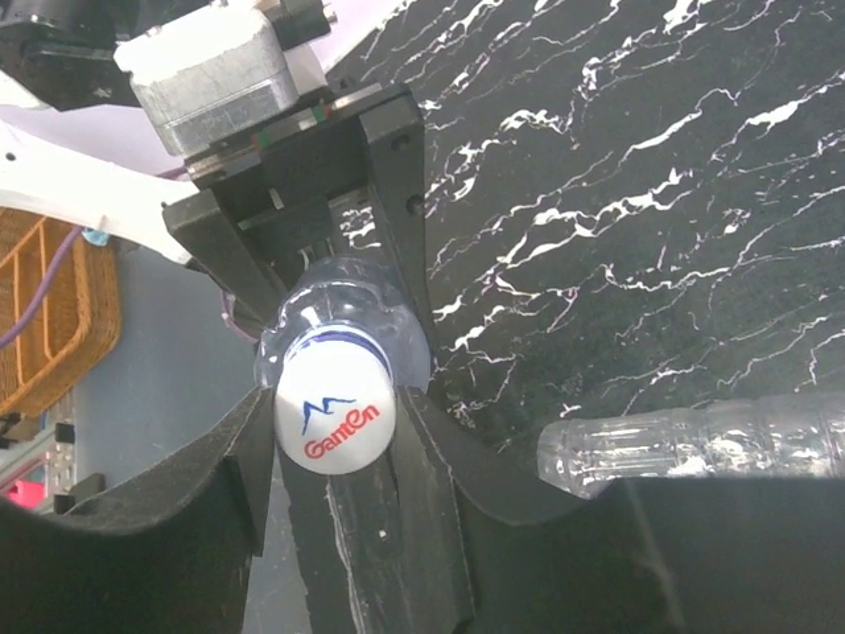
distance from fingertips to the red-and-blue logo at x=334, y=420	0.7 cm
